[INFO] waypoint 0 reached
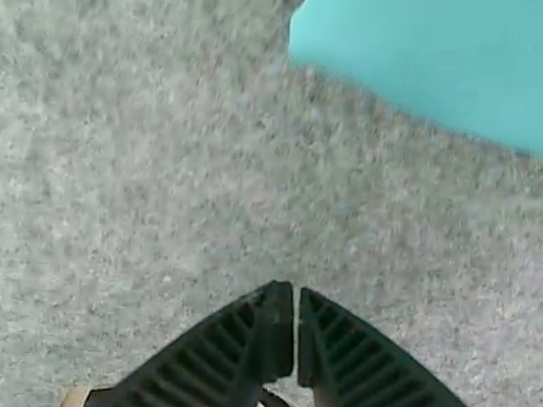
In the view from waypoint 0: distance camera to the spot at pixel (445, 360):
25 cm
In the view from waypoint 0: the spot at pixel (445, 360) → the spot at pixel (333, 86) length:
12 cm
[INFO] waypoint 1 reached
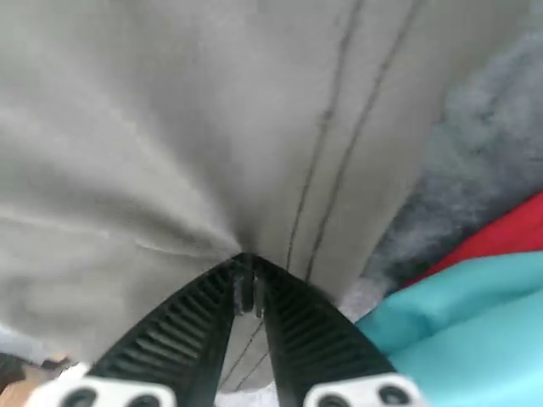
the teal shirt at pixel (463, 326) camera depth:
10 cm
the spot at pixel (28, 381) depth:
28 cm
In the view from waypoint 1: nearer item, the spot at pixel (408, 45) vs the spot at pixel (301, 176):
the spot at pixel (408, 45)
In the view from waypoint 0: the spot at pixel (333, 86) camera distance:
21 cm
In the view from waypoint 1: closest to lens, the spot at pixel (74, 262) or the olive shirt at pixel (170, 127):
the olive shirt at pixel (170, 127)
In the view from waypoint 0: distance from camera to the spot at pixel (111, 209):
23 cm
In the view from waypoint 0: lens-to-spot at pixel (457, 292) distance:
24 cm
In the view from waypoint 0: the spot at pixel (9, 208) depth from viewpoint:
24 cm
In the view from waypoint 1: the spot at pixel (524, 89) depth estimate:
9 cm
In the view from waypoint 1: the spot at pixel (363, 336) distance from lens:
9 cm
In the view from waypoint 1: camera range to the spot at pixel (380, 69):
9 cm
